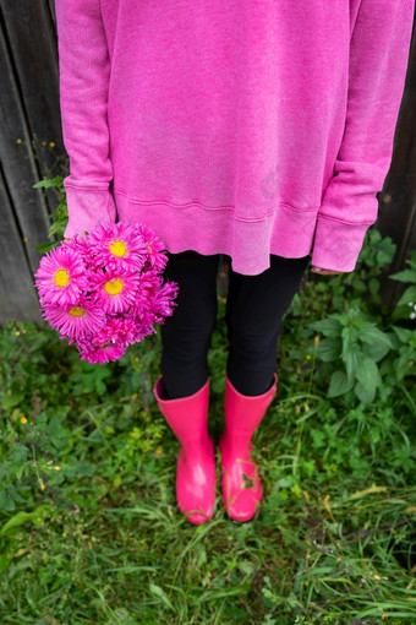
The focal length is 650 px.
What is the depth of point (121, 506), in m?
1.609
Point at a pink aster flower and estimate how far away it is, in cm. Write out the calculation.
Location: (75, 318)
Edges: (44, 318), (104, 319)
Size in pixels = sqrt((104 - 44)**2 + (319 - 318)**2) = 60 px
Real size ~ 9.2 cm
Depth = focal length * real size / size in pixels = 650 * 9.2 / 60 = 99.7 cm
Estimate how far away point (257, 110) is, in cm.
99.5
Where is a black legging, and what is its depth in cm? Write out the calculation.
Location: (240, 319)
Edges: (165, 386), (304, 256)
Size in pixels = sqrt((304 - 165)**2 + (386 - 256)**2) = 190 px
Real size ~ 37.2 cm
Depth = focal length * real size / size in pixels = 650 * 37.2 / 190 = 127.3 cm
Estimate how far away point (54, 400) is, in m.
1.773
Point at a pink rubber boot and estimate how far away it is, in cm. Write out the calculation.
Location: (241, 451)
Edges: (237, 520), (245, 396)
Size in pixels = sqrt((245 - 237)**2 + (520 - 396)**2) = 124 px
Real size ~ 29.5 cm
Depth = focal length * real size / size in pixels = 650 * 29.5 / 124 = 154.6 cm
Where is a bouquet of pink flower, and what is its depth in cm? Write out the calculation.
Location: (105, 289)
Edges: (59, 331), (160, 242)
Size in pixels = sqrt((160 - 59)**2 + (331 - 242)**2) = 135 px
Real size ~ 20.6 cm
Depth = focal length * real size / size in pixels = 650 * 20.6 / 135 = 99.2 cm
